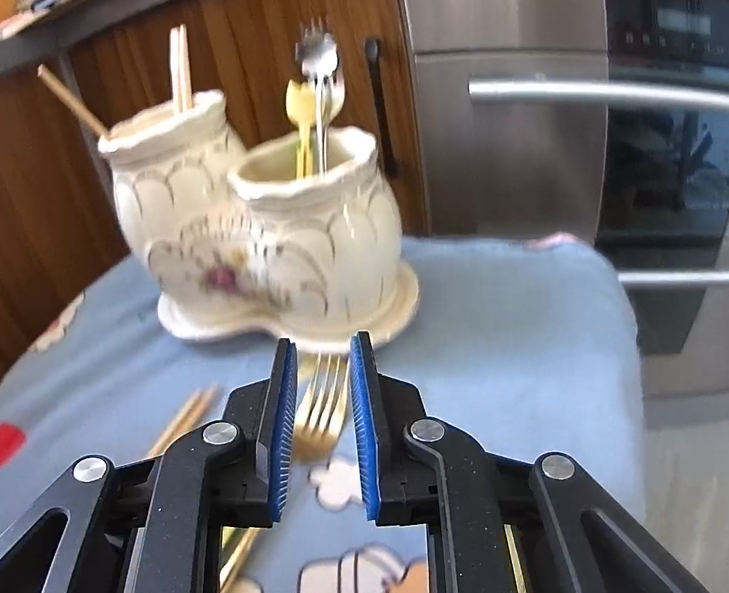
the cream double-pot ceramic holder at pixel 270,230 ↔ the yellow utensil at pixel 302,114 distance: 8.1 cm
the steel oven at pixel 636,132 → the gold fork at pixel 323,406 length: 40.3 cm
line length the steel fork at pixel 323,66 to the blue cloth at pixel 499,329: 19.2 cm
